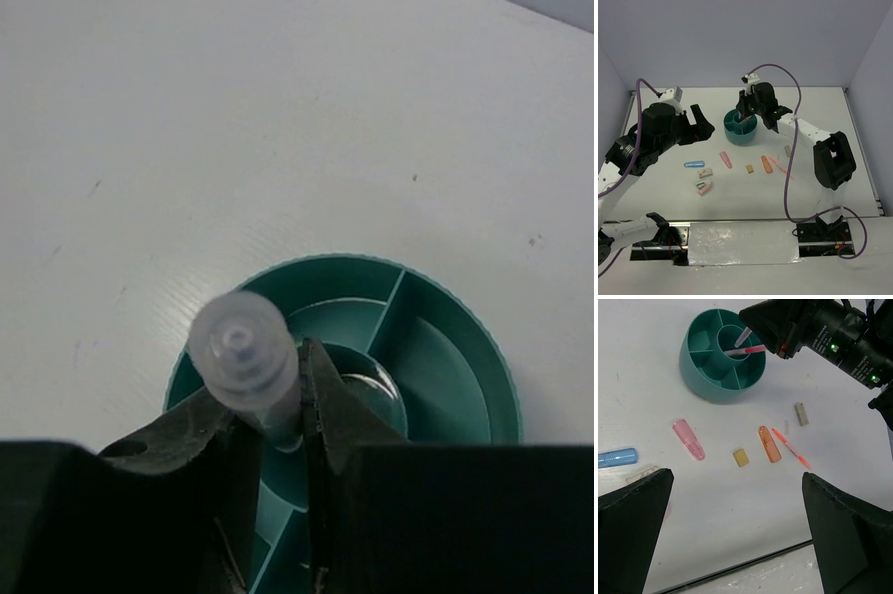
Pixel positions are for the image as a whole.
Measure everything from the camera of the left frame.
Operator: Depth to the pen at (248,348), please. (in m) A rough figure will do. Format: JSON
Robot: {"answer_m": 0.08}
